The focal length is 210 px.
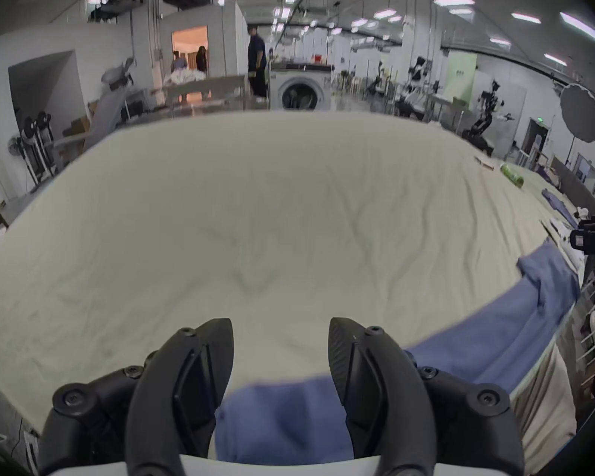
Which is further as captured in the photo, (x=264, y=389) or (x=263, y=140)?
(x=263, y=140)

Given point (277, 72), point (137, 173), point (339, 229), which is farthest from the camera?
point (277, 72)

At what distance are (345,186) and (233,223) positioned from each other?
0.729ft

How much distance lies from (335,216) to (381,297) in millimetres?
147

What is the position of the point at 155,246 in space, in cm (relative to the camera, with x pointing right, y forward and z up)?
(-20.2, 25.7, -1.4)

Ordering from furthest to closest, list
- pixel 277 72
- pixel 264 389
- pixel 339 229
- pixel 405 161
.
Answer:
pixel 277 72
pixel 405 161
pixel 339 229
pixel 264 389

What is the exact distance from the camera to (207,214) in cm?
31.1

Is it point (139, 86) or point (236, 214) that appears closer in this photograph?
point (236, 214)

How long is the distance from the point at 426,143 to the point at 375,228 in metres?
0.642

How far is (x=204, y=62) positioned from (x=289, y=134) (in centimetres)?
677.5

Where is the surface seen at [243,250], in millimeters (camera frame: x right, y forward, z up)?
(-70, 267, -16)

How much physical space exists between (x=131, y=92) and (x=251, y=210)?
6361 mm

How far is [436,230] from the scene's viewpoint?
322 millimetres

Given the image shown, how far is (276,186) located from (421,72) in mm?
5255

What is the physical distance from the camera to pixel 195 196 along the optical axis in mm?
345

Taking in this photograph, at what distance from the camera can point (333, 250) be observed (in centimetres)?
27.8

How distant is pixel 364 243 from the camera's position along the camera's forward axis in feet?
0.954

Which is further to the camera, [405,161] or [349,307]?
[405,161]

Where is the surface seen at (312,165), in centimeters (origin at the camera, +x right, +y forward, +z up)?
(3.5, 44.9, 15.9)

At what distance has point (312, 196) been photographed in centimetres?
36.1

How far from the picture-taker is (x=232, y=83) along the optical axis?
5.070 ft

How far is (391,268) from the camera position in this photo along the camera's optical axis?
26.3cm

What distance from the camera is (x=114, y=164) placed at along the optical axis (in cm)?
45.8
